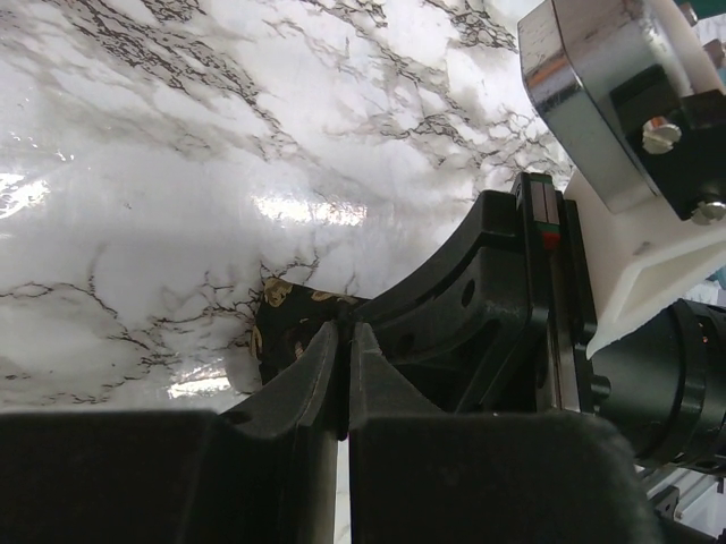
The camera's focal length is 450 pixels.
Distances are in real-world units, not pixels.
point-to-point distance the spot at (x=313, y=53)–the spot at (x=235, y=66):
4.1 centimetres
the spot at (x=235, y=66) z-depth:
18.4 centimetres
sensor-to-spot at (x=685, y=37) distance:
7.1 centimetres
closer to camera (the spot at (x=310, y=200) vs the spot at (x=112, y=306)):
the spot at (x=112, y=306)
